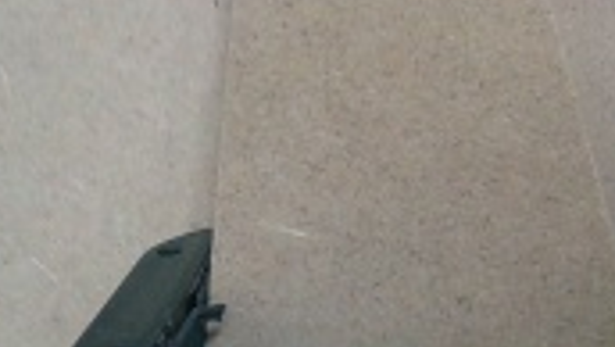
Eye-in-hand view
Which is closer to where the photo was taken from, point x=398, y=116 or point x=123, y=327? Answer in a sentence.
Out of point x=398, y=116 and point x=123, y=327, closest to the camera is point x=123, y=327.
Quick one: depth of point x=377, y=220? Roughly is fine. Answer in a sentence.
Point x=377, y=220 has a depth from the camera of 0.10 metres.
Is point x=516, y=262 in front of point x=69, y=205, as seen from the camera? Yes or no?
Yes
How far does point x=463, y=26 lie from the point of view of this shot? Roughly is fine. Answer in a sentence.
In this image, the depth of point x=463, y=26 is roughly 0.11 metres.
